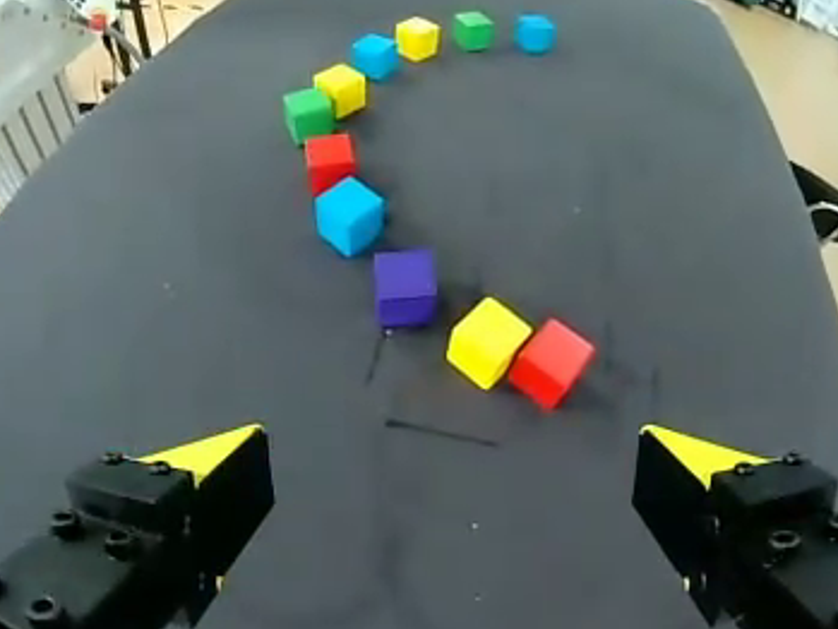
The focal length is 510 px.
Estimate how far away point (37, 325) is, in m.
0.234
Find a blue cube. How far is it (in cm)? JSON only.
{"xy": [351, 212], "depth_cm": 28.8}
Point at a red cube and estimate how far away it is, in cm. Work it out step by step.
Pixel: (555, 358)
Edge pixels: (526, 395), (574, 332)
Size in the image = sqrt((574 - 526)^2 + (395 - 332)^2) = 79 px
Actual size ≈ 4.1 cm
Distance from the camera = focal length * actual size / size in the image = 510 * 4.1 / 79 = 26.5 cm
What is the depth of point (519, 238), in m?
0.334
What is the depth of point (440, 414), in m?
0.252
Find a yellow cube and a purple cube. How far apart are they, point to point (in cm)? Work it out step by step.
Yellow cube: at (491, 334), depth ≈ 25.0 cm
Purple cube: at (404, 272), depth ≈ 26.7 cm
Gap in the image plane ≈ 5.4 cm
Depth gap = 26.7 - 25.0 = 1.7 cm
Total distance = sqrt(gap in the image plane^2 + depth gap^2) = sqrt(5.4^2 + 1.7^2) = 5.7 cm
